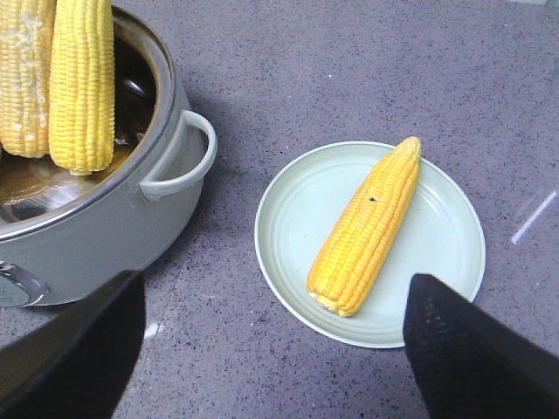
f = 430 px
In the photo, does the brighter cob sit to the right or to the left of the fingertips?
Answer: right
in this photo, which way does the brighter cob have to slide to end up at the white plate at (x=439, y=242): right or left?
Answer: right
Does pushing the gripper 10 cm ahead make its fingertips undershoot the brighter cob? Write 1 for yes and 0 for no.
Answer: 1
